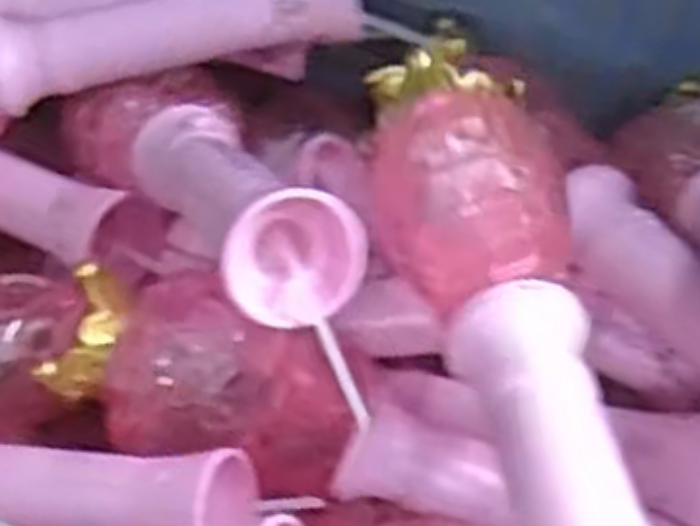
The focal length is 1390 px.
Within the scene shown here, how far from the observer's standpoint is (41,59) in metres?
0.656

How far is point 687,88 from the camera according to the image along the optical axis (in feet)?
2.443

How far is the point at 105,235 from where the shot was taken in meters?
0.663

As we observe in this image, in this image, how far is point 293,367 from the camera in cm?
56.3

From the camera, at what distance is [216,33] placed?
67.3 cm

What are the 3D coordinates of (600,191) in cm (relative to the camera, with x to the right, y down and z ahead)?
(11.1, -3.2, 64.9)

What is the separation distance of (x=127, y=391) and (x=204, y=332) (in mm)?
41

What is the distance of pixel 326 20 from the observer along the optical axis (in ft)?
2.207

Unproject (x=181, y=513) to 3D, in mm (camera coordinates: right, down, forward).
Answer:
(-66, 97, 530)

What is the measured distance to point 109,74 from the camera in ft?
2.223

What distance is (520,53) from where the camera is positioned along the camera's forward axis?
73.0 centimetres

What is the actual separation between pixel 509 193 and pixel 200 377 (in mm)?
148

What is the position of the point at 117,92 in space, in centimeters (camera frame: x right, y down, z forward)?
(-11.6, -8.4, 68.4)

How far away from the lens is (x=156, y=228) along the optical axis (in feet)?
2.182
